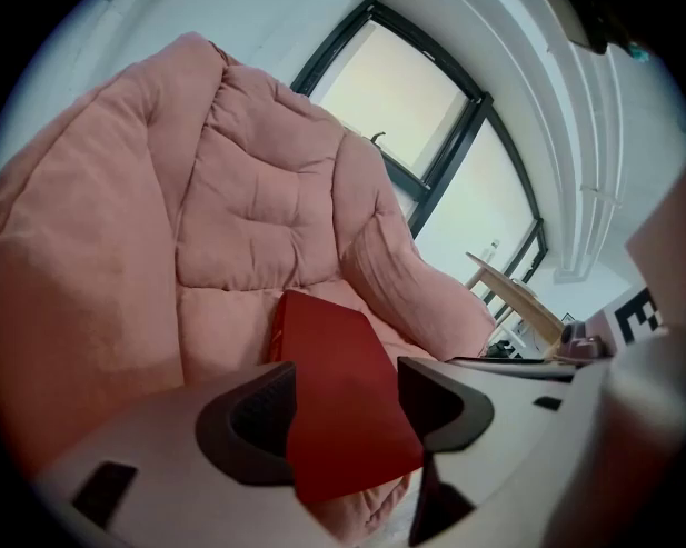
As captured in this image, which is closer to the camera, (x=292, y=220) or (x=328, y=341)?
(x=328, y=341)

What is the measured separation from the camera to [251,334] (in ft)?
0.636

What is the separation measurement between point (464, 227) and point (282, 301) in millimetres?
1346

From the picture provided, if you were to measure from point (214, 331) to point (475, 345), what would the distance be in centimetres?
42.5

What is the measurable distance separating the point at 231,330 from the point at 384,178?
50.7 centimetres

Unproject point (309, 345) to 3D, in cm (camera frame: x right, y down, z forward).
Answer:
(-3.2, 6.7, 14.9)

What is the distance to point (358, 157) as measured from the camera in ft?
1.431

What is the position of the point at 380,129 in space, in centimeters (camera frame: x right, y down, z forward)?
(19.0, -74.3, 69.2)

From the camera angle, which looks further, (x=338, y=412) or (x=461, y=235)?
(x=461, y=235)

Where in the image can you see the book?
[337, 377]

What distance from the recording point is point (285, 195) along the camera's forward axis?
343 mm

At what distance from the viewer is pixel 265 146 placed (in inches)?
11.23

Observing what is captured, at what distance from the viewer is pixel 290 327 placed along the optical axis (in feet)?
0.613

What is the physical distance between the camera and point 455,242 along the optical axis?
1124 mm

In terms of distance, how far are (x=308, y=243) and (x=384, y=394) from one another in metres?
0.322

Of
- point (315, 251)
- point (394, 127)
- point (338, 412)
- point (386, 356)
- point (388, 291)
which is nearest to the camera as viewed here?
point (338, 412)

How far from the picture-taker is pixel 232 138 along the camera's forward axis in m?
0.233

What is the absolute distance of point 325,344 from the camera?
0.507 ft
